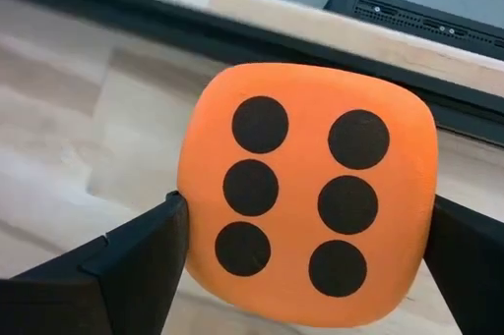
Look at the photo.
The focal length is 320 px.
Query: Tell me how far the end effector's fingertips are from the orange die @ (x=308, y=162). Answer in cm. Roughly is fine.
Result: About 2 centimeters straight-line.
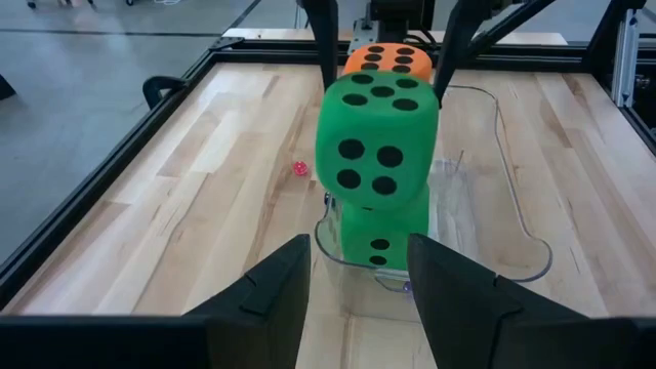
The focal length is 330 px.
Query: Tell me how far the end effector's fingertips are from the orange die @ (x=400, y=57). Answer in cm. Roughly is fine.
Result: About 26 centimeters straight-line.
